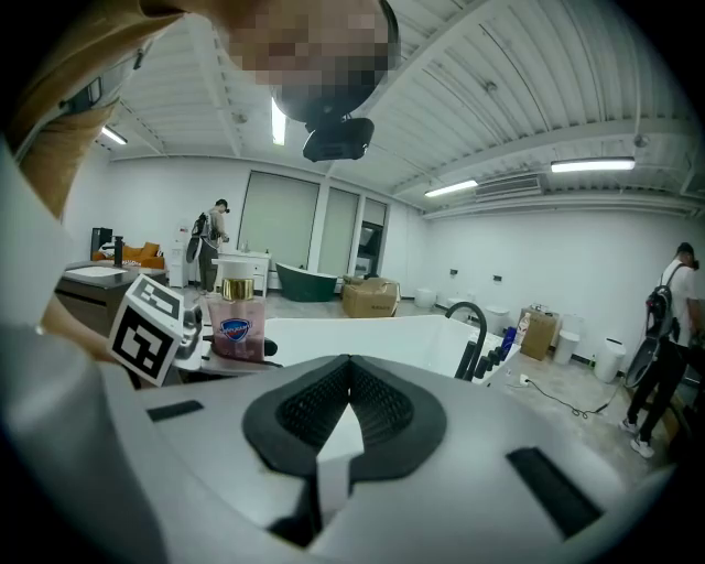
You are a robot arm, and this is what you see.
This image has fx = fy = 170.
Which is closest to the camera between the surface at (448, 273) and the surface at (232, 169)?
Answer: The surface at (232, 169).
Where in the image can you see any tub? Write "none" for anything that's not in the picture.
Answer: (375, 337)
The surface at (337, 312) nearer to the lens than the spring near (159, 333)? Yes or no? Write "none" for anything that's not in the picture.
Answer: none
